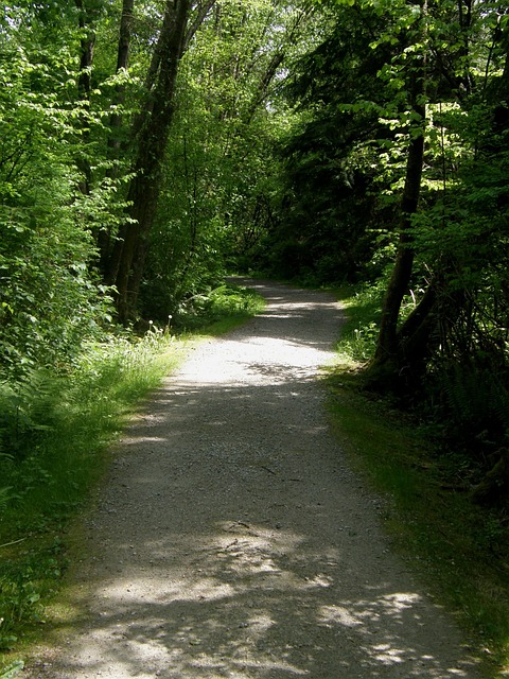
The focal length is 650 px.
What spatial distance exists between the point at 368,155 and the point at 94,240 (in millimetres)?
7251

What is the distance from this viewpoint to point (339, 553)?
17.2 ft

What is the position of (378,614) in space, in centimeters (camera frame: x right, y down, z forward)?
(83, 184, 437)

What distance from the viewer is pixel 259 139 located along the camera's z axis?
103 ft

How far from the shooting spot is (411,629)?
4.23m

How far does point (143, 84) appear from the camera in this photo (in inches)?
655

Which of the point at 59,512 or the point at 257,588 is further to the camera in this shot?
the point at 59,512

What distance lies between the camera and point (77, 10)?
41.7ft

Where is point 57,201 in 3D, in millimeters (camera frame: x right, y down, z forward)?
(-3010, -2118, 9969)

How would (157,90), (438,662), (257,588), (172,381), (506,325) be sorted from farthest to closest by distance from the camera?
(157,90) > (172,381) > (506,325) > (257,588) > (438,662)

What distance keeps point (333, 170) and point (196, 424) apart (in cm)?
1457

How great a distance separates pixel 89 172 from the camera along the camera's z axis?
1380 cm

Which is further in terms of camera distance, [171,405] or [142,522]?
[171,405]

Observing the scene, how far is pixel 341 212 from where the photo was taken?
23.8 m

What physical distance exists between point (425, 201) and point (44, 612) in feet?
35.8

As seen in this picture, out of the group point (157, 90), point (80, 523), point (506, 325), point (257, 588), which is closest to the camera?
point (257, 588)

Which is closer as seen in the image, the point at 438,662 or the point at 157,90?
the point at 438,662

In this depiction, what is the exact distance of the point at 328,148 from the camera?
66.1 feet

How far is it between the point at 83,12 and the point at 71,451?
9224 millimetres

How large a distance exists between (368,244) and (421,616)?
65.5 feet

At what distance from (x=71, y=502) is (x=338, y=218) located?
67.4 feet

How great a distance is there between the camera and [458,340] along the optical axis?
9945mm

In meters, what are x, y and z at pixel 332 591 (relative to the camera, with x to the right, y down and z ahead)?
(0.56, 1.79, 4.64)
